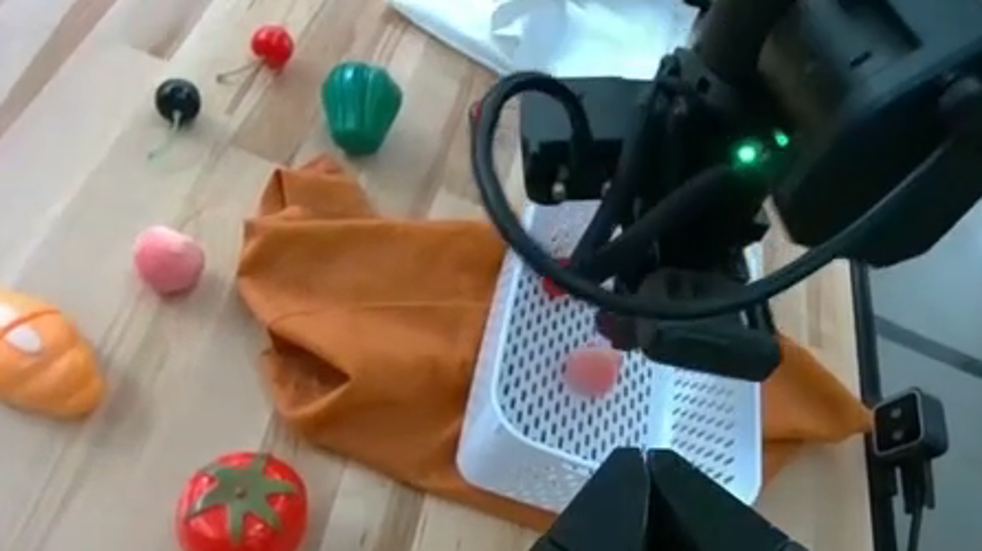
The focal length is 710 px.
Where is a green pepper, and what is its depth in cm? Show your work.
Location: (359, 88)
Endpoints: (337, 143), (376, 67)
Span in the image = sqrt((376 - 337)**2 + (143 - 67)**2) = 85 px
Actual span ~ 5.4 cm
Distance = focal length * actual span / span in the image = 710 * 5.4 / 85 = 45.1 cm
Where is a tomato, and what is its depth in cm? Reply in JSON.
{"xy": [242, 508], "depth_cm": 30.1}
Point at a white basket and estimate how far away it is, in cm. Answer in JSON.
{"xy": [515, 466], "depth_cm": 34.3}
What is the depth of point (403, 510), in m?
0.378
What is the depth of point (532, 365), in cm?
44.1
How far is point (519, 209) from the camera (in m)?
0.507
